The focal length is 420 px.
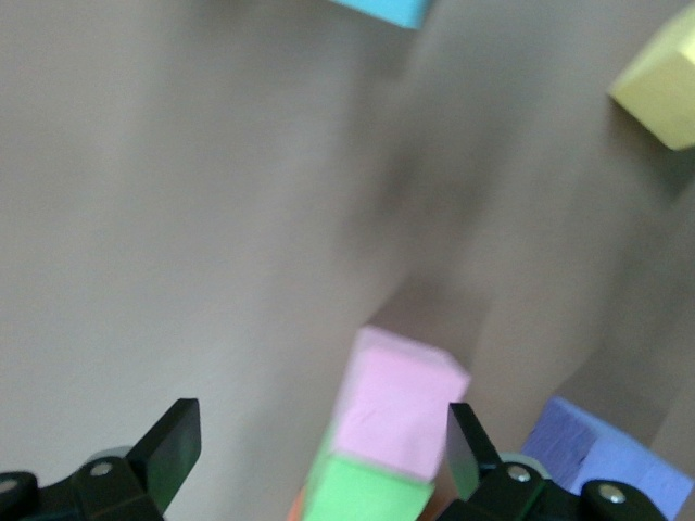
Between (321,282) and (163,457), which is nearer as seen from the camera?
(163,457)

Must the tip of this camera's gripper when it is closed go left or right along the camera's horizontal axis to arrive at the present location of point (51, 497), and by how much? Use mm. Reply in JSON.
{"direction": "left", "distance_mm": 62}

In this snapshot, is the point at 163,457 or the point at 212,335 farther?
the point at 212,335

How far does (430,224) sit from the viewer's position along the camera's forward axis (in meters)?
0.280

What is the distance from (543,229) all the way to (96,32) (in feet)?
1.058

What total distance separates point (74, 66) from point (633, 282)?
0.400 metres

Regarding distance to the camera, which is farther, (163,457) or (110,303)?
(110,303)

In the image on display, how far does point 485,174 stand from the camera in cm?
27.8

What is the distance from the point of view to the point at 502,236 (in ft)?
0.919

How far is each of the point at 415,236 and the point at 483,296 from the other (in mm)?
62

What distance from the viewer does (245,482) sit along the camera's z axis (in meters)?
0.292

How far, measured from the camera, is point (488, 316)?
284 mm

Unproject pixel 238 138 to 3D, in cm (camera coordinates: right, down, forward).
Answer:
(-7.4, -8.4, 27.7)

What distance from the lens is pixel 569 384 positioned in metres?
0.286

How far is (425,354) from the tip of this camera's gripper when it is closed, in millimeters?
116

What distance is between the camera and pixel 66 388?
0.947 ft

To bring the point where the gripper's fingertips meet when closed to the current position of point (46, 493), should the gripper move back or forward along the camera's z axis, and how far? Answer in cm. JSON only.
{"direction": "back", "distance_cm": 6.2}

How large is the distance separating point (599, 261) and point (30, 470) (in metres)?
0.418

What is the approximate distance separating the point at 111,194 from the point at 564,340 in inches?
12.63

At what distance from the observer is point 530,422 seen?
0.946ft

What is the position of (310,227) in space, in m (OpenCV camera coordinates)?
(-0.027, -0.025, 0.280)

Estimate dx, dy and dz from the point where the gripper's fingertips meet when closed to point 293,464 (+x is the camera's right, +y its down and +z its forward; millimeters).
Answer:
(-29, 76, 127)

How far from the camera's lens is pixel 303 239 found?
0.281 m

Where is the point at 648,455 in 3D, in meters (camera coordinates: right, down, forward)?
(0.168, 0.107, 0.235)

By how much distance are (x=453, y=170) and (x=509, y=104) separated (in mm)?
57
